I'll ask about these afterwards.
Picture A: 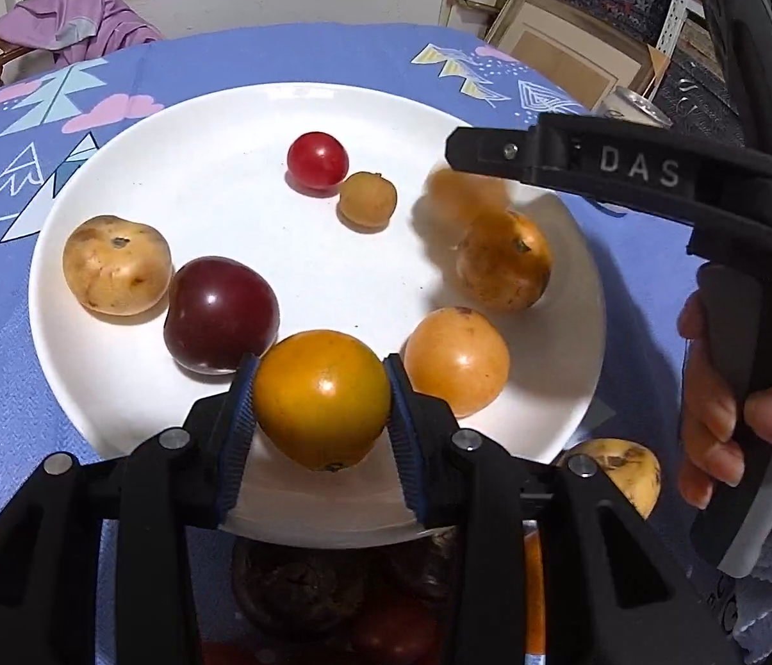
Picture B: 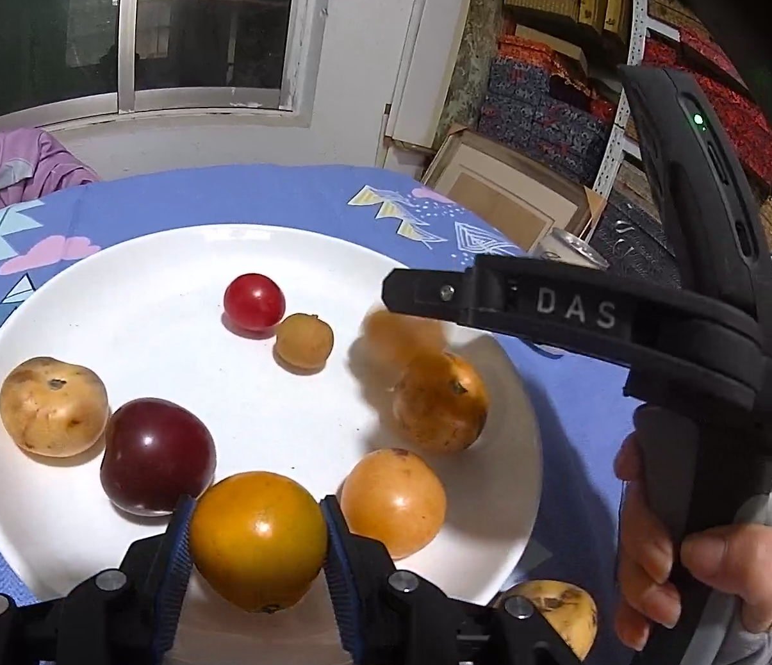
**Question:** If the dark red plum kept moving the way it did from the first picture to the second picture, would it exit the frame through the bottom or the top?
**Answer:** The bottom.

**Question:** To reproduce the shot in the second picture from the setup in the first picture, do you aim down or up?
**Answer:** Up.

